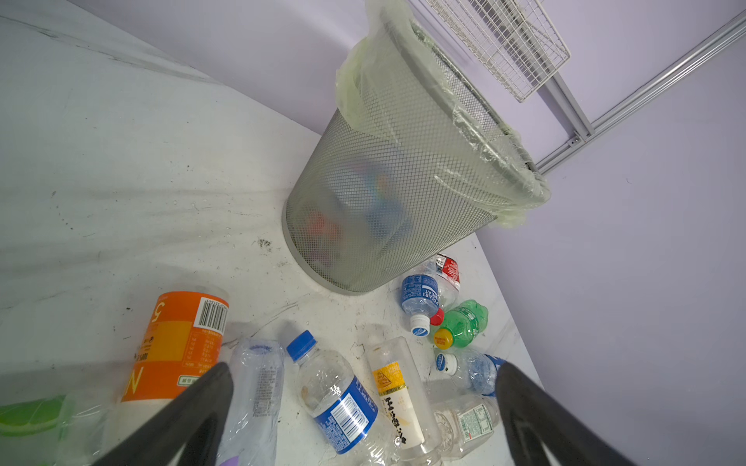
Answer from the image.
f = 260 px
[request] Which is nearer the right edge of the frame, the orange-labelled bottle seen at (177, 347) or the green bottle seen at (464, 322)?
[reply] the green bottle
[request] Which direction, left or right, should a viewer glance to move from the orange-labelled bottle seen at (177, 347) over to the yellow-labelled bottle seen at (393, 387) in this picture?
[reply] right
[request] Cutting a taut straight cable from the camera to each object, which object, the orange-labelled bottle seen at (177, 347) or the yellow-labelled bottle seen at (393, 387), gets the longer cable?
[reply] the yellow-labelled bottle
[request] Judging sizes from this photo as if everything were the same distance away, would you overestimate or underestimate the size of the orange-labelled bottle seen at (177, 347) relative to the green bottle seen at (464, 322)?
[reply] overestimate
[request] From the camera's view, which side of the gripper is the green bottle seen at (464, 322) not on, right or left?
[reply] left
